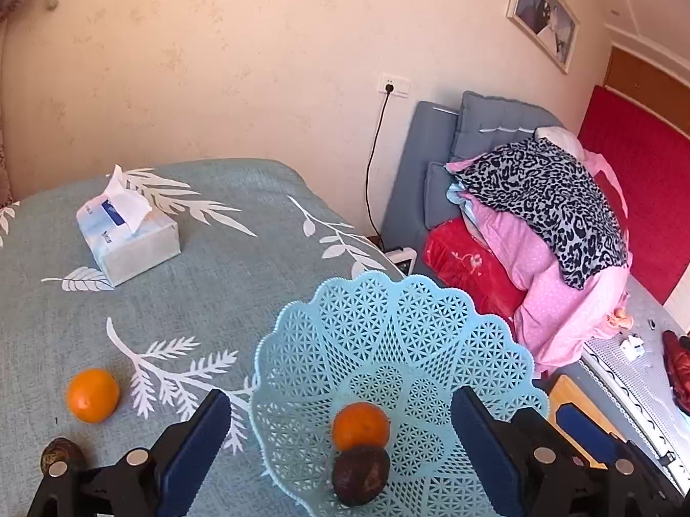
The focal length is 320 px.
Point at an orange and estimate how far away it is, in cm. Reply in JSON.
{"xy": [360, 424], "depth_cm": 19.0}
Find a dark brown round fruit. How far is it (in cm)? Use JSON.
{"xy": [360, 474], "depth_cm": 16.2}
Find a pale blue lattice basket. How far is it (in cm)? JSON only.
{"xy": [395, 326], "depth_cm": 27.2}
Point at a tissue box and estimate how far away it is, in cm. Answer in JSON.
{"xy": [129, 240], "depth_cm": 24.8}
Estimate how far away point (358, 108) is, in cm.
113.4
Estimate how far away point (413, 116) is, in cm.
128.5
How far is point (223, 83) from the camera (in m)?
0.800
